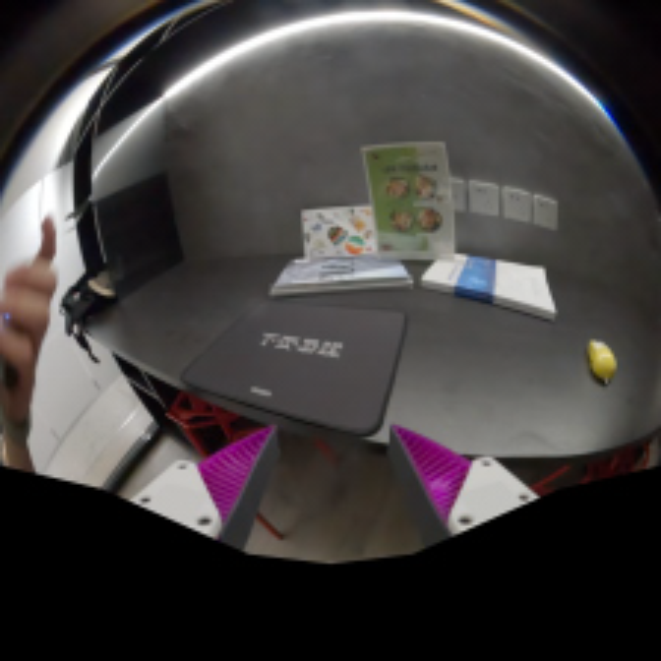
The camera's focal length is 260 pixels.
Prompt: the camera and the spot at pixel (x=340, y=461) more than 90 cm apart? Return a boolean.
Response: True

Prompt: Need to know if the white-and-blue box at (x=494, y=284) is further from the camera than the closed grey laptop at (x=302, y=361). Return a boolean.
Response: True

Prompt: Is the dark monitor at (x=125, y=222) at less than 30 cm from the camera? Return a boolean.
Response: False

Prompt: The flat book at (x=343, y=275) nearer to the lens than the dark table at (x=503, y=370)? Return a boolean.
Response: False

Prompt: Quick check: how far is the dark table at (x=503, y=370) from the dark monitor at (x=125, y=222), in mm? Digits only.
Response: 1292

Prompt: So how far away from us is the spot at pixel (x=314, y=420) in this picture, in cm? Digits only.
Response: 26.0

